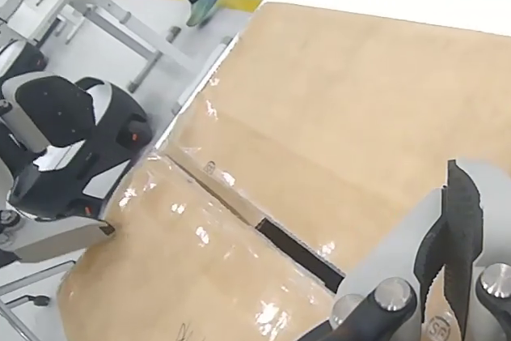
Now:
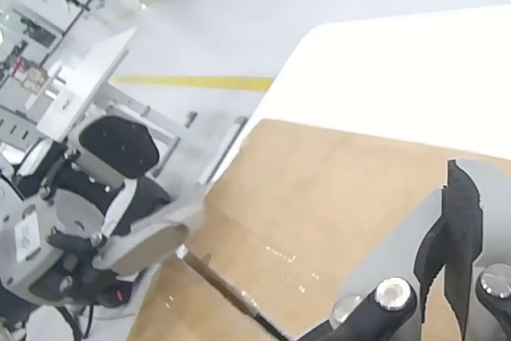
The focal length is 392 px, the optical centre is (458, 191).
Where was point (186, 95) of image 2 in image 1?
[170, 8]
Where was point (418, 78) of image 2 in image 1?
out of view
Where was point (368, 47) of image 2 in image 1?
out of view
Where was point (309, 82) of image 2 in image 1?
out of view
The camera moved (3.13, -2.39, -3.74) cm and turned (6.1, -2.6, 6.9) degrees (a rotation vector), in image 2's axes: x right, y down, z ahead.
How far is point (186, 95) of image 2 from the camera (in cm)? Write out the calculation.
Same point in image 1: (170, 8)
Lens distortion: too large to triangulate
Depth ≈ 272.2 cm
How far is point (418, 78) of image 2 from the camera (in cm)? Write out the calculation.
Same point in image 1: out of view, so can't triangulate
Depth ≈ 50.6 cm
